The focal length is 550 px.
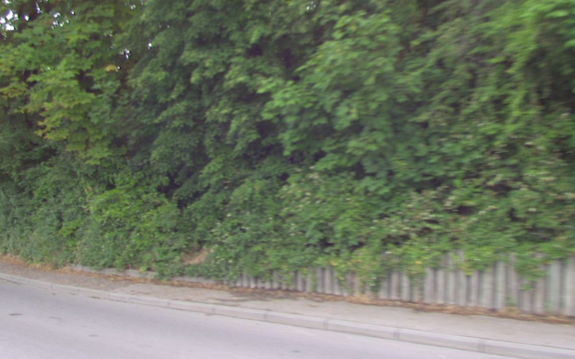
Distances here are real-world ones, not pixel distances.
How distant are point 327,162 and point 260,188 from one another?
1570 mm

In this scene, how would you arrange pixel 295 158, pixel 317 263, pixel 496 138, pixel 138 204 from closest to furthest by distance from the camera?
1. pixel 496 138
2. pixel 317 263
3. pixel 295 158
4. pixel 138 204

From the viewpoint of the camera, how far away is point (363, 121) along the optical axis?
8113 mm

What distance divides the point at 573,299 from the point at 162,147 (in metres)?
7.59

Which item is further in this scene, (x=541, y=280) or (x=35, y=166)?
(x=35, y=166)

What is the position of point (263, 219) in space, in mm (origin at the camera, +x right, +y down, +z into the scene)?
(-441, 700, 9720)

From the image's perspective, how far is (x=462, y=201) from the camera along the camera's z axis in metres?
7.96

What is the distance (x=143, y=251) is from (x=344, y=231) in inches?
188

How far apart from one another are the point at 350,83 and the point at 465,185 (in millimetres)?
2367

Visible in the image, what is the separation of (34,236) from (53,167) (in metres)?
2.63

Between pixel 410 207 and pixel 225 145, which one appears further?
pixel 225 145

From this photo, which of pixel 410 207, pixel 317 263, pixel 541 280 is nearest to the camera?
pixel 541 280

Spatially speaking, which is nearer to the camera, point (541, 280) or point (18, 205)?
point (541, 280)

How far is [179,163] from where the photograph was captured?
1106 centimetres

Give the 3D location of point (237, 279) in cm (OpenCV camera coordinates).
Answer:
(-92, 178, 988)

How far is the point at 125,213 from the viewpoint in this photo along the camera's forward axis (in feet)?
38.3

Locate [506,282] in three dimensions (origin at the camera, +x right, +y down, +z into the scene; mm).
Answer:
(2955, 1356, 7457)

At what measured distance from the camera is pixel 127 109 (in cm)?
1142

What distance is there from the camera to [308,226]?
356 inches

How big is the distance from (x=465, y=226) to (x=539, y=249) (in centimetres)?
99

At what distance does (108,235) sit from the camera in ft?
38.9

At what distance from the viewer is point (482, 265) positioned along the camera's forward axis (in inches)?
299

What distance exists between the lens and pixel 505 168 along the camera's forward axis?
27.3ft
